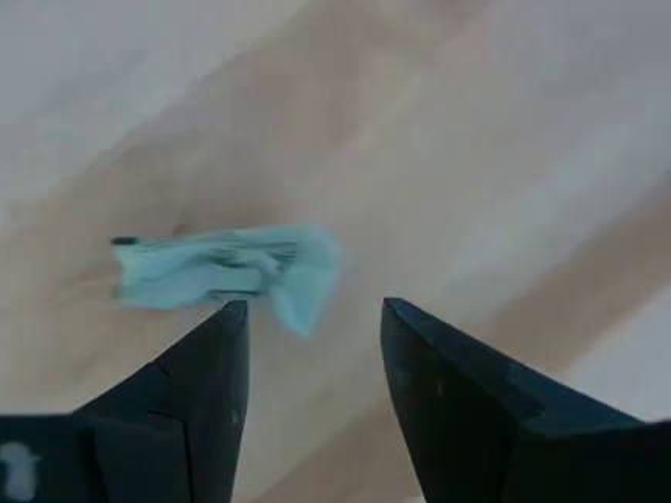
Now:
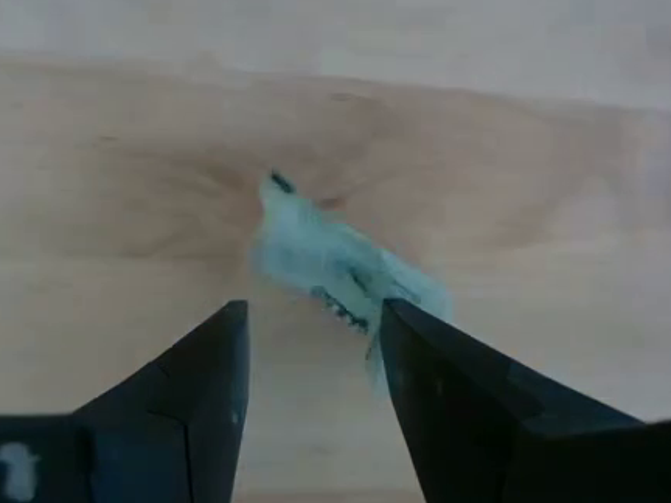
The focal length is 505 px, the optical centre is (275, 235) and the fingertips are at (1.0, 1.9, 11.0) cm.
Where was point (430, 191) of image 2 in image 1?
[254, 158]
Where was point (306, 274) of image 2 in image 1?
[185, 286]
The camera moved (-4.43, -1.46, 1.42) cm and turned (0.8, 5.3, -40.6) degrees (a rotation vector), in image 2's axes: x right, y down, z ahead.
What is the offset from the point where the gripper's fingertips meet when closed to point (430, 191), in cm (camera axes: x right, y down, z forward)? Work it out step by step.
In image 1: (254, 158)
Lens distortion: small
Corrected for the turn = (254, 158) rotated by (-0.8, -5.3, 40.6) degrees = (264, 153)
Parallax in x = 264 - 430 = -166 px
Pixels from centre = 264 - 275 = -11 px
Depth = (focal length * move right - pixels from centre * move ahead) / parallax = (505 * (-4.43) - (-11) * 1.42) / (-166) = (-2237.15 - (-15.62)) / (-166) = -2221.53 / (-166) = 13.4 cm
Right of the camera = (x - centre x) * depth / focal length = (430 - 275) * 13.4 / 505 = 4.1 cm
Down from the camera = (y - centre y) * depth / focal length = (191 - 235) * 13.4 / 505 = -1.2 cm
From the fingertips = (right, down, depth) - fingertips = (4.1, -1.2, 13.4) - (1.0, 1.9, 11.0) = (3.1, -3.1, 2.4) cm
Between the fingers? no
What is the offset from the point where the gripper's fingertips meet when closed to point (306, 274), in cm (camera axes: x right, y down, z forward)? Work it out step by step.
In image 1: (185, 286)
Lens distortion: small
Corrected for the turn = (185, 286) rotated by (-0.8, -5.3, 40.6) degrees = (125, 205)
Parallax in x = 125 - 306 = -181 px
Pixels from centre = 125 - 275 = -150 px
Depth = (focal length * move right - pixels from centre * move ahead) / parallax = (505 * (-4.43) - (-150) * 1.42) / (-181) = (-2237.15 - (-213)) / (-181) = -2024.15 / (-181) = 11.2 cm
Right of the camera = (x - centre x) * depth / focal length = (306 - 275) * 11.2 / 505 = 0.7 cm
Down from the camera = (y - centre y) * depth / focal length = (274 - 235) * 11.2 / 505 = 0.9 cm
From the fingertips = (right, down, depth) - fingertips = (0.7, 0.9, 11.2) - (1.0, 1.9, 11.0) = (-0.3, -1.0, 0.2) cm
Between the fingers? maybe
